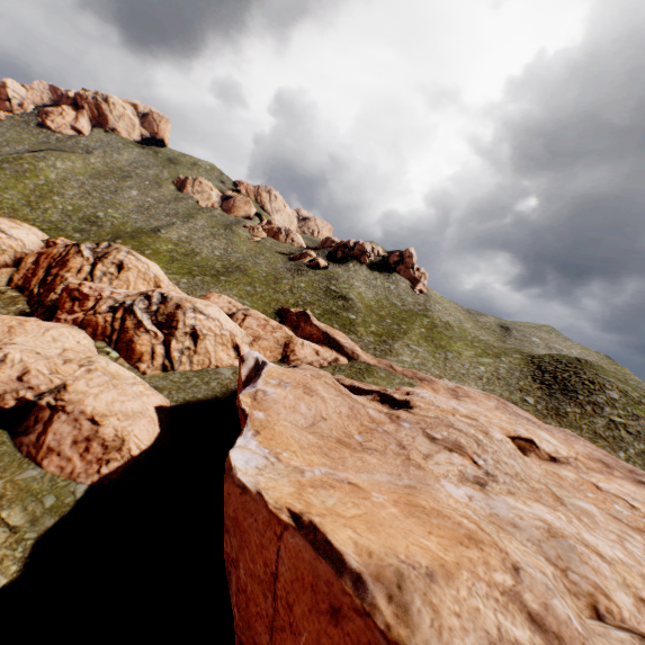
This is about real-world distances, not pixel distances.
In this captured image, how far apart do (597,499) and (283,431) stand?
22.6 m

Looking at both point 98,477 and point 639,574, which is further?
point 98,477

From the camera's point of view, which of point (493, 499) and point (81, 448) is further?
point (81, 448)

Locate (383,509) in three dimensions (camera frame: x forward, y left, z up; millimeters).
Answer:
(12541, -2133, -6562)

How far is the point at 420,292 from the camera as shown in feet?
258

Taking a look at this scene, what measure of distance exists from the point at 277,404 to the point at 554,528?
14751mm

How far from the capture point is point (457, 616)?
334 inches

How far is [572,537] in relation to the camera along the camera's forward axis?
15.8 meters

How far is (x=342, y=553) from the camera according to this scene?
30.4 ft

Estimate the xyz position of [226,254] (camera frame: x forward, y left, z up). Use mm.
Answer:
(75955, 20147, 14135)

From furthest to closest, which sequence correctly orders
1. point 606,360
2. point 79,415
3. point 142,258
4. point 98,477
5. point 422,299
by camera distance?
1. point 606,360
2. point 422,299
3. point 142,258
4. point 79,415
5. point 98,477

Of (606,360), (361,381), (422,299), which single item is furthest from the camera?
(606,360)

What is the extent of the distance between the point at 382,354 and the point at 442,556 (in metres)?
37.1

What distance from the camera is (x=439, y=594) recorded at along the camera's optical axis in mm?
8788

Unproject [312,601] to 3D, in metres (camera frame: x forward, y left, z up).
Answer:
(8.95, 0.25, -7.03)

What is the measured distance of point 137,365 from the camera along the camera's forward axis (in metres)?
32.6

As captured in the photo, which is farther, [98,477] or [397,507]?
[98,477]

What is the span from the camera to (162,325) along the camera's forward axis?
35115 millimetres

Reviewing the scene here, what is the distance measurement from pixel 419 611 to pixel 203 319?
32917 mm

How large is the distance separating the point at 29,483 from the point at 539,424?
41.0 m

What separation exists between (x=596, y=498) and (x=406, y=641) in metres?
24.6

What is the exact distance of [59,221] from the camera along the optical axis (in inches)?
2624

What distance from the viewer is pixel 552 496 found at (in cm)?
2029
